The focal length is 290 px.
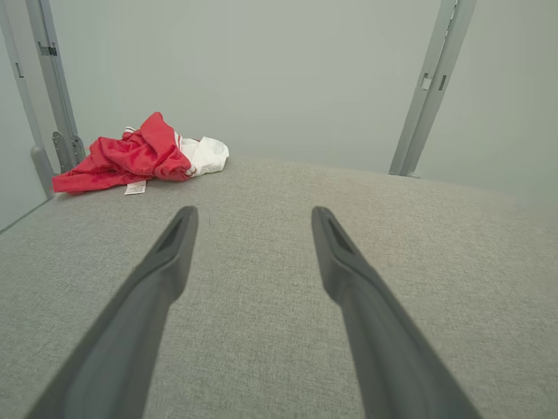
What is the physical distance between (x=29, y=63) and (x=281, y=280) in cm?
78.2

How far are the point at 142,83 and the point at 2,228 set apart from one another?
475mm

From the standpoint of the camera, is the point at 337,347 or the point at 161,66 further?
the point at 161,66

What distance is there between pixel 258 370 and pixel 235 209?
0.182 metres

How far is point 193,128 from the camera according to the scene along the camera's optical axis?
72.7 centimetres

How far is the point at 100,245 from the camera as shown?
0.845 ft

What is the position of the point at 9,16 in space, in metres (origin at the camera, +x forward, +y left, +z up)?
(0.506, 0.575, 0.417)

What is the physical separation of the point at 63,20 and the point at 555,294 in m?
0.983

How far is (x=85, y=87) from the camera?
2.201ft

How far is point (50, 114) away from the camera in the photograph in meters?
0.652

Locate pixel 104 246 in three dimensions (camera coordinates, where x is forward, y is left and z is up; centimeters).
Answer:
(25.7, 16.7, -3.6)

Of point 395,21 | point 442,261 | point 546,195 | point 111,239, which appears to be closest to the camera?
point 111,239

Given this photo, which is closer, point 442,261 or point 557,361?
point 557,361

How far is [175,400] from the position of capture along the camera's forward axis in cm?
16.7

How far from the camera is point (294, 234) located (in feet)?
1.013

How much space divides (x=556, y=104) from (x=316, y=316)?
82.6 cm

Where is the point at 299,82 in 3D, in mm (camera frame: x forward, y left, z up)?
(670, -49, 301)

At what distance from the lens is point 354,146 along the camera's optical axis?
2.437 feet

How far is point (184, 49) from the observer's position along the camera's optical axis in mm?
632

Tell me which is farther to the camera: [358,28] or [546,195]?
[546,195]

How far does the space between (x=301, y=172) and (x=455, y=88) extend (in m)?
0.493

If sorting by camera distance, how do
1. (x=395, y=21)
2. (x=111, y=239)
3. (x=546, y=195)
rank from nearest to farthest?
(x=111, y=239)
(x=395, y=21)
(x=546, y=195)

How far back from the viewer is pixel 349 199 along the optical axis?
0.388 metres
